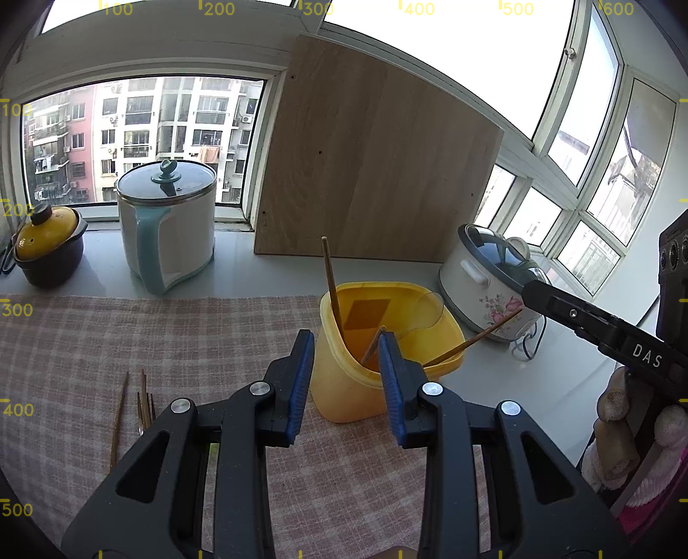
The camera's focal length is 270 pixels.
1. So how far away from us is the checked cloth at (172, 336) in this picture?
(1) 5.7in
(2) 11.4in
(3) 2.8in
2
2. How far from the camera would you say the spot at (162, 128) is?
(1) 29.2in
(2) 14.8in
2
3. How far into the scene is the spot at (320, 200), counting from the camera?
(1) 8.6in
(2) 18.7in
2
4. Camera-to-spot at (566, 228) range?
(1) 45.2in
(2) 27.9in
1
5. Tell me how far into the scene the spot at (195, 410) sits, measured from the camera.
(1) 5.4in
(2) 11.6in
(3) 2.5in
3
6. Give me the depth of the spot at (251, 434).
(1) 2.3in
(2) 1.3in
1
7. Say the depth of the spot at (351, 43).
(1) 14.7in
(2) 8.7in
1
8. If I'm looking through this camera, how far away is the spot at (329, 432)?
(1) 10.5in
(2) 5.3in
1
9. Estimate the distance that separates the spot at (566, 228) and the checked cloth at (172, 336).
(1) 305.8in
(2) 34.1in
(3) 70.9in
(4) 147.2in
3
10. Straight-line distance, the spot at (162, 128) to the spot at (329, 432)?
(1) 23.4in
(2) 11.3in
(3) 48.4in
1
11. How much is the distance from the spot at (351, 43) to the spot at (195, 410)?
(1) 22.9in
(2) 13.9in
1
